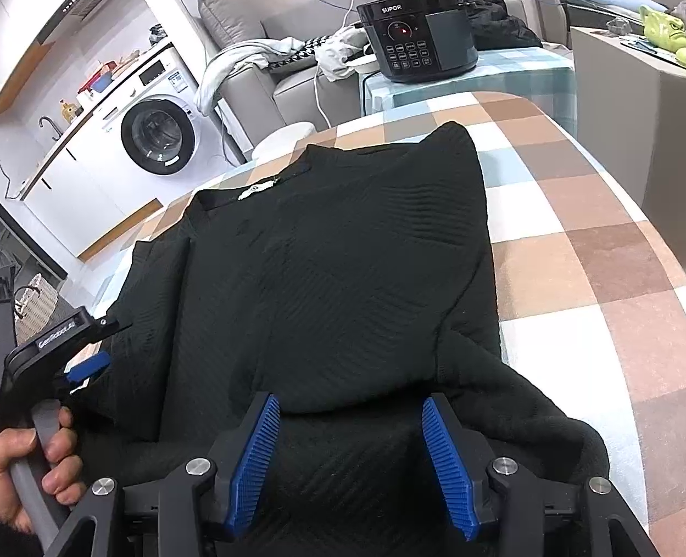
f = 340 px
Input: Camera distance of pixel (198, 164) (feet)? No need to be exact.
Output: Approximately 6 feet
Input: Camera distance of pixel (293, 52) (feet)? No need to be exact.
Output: Approximately 5 feet
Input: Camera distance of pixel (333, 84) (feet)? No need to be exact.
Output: Approximately 4 feet
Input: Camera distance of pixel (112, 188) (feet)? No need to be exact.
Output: Approximately 7 feet
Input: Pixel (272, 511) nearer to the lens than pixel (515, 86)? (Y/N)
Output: Y
